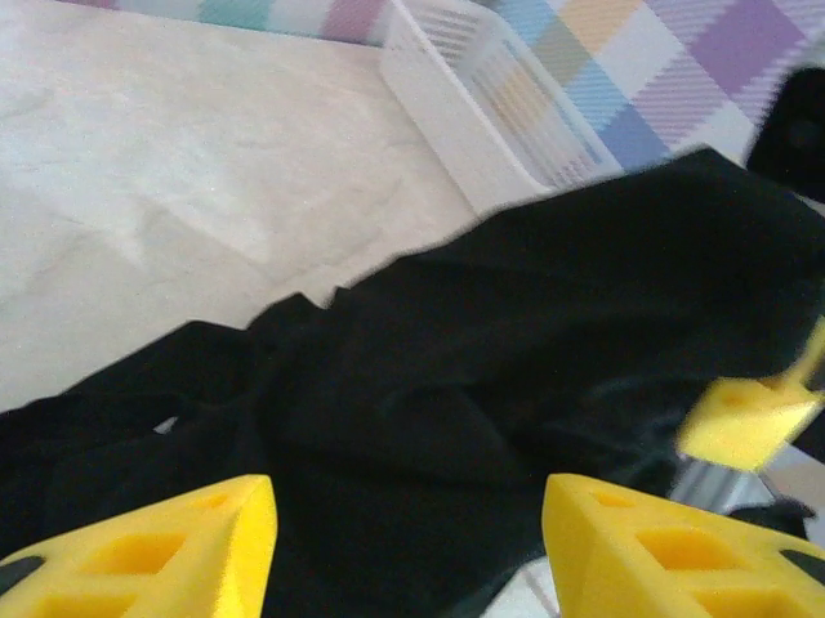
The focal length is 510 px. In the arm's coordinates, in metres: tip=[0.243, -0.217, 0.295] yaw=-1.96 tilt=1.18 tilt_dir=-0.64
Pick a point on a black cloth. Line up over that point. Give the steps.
Black cloth: at (517, 353)
Spot straight below the gripper: below the image
Error right in the image ≈ 0.042 m
Error up in the image ≈ 0.051 m
Image right, in the arm's axes = (cos(yaw), sin(yaw)) = (cos(-1.96), sin(-1.96)) = (-0.379, -0.925)
Image up, in the arm's axes = (-sin(yaw), cos(yaw)) = (0.925, -0.379)
Move = error right * image right + error up * image up = 0.042 * (-0.379, -0.925) + 0.051 * (0.925, -0.379) = (0.031, -0.058) m
Goal = tip + move = (0.243, -0.217) + (0.031, -0.058) = (0.274, -0.275) m
Length of the move = sqrt(0.031^2 + (-0.058)^2) = 0.066 m
Lined up to begin with (within 0.02 m)? 0.066 >= 0.02, so no
